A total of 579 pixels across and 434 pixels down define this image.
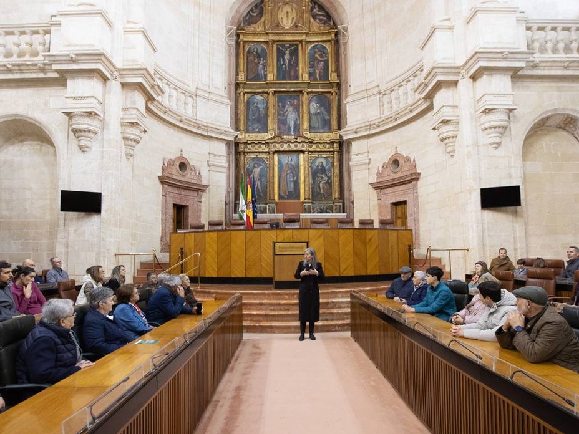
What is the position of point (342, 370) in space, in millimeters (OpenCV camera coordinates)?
(642, 1880, 4531)

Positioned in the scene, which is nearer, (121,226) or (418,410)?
(418,410)

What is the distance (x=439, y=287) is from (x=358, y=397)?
1520mm

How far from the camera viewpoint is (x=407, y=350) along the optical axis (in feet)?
11.7

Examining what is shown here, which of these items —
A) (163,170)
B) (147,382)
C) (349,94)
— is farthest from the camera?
(349,94)

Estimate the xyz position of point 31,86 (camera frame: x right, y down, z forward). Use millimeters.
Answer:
(-6033, -3043, 8541)

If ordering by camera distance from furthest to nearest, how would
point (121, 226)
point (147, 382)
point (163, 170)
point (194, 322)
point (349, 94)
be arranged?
1. point (349, 94)
2. point (163, 170)
3. point (121, 226)
4. point (194, 322)
5. point (147, 382)

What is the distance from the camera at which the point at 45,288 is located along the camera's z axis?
18.0ft

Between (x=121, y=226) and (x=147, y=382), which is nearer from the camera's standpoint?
(x=147, y=382)

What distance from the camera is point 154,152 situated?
11.1 m

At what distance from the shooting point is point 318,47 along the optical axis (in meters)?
16.3

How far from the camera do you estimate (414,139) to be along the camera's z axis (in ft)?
39.7

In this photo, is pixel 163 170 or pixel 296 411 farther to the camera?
pixel 163 170

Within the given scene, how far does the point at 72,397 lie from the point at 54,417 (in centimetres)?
24

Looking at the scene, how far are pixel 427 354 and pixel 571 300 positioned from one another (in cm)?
367

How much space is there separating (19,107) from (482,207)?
11.0 m

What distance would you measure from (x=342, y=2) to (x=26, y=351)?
17116 mm

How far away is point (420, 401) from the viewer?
10.5ft

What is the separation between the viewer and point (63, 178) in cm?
818

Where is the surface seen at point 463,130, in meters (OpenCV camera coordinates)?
(4.20, -2.07, 9.49)

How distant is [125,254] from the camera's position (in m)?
8.45

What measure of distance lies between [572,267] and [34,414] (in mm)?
7732

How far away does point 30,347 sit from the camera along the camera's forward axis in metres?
2.27
